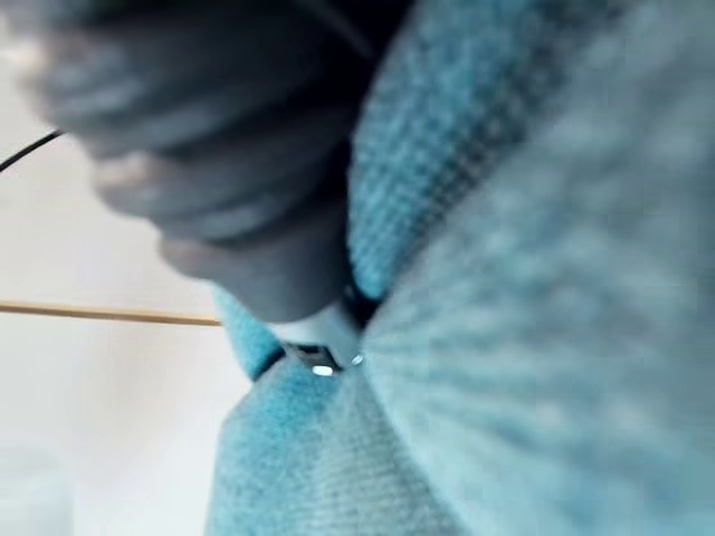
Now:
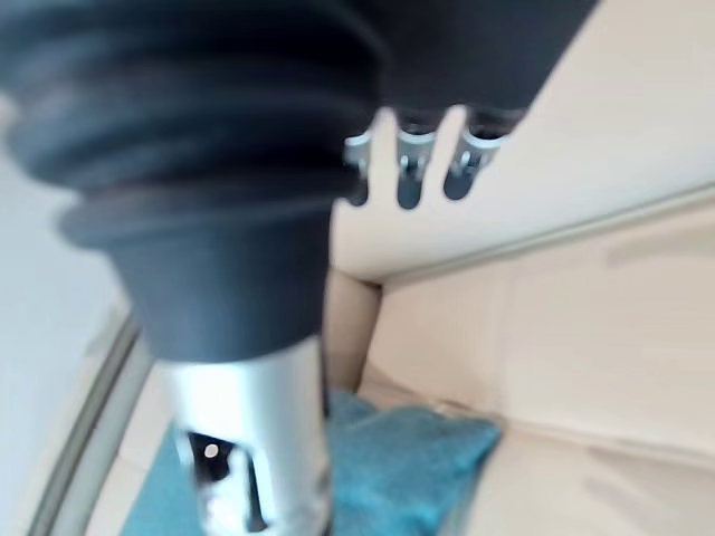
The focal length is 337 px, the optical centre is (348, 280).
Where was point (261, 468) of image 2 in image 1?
moved
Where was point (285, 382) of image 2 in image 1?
moved
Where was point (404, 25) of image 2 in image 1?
moved
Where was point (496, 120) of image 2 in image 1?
on the gripper
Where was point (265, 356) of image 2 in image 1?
moved
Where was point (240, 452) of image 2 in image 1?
moved
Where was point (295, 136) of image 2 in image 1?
on the gripper
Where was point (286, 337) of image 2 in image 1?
on the gripper
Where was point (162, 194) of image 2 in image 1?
moved
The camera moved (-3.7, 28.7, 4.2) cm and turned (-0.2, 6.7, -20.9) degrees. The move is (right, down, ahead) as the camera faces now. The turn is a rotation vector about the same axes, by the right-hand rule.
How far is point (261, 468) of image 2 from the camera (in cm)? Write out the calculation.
Same point in image 1: it moved, so can't triangulate
Estimated depth ≈ 6.8 cm
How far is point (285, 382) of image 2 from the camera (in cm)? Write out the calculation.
Same point in image 1: it moved, so can't triangulate
Estimated depth ≈ 6.5 cm
